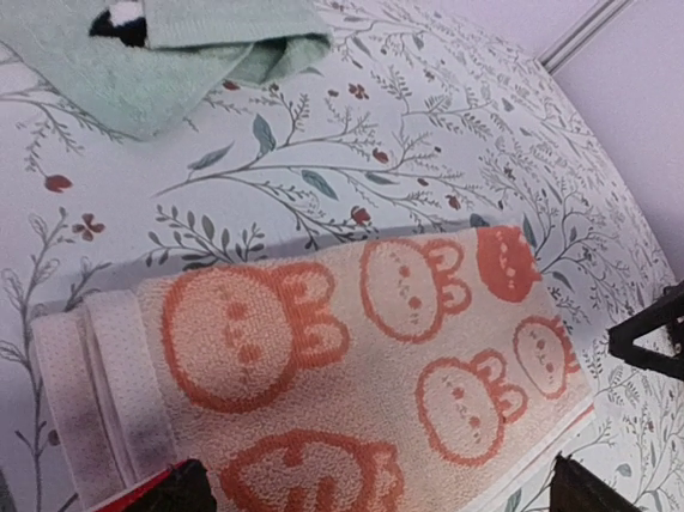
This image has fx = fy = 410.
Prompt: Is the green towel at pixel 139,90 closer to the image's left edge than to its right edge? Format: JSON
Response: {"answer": "yes"}

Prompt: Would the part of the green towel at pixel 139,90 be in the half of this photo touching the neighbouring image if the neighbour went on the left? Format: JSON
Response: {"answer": "yes"}

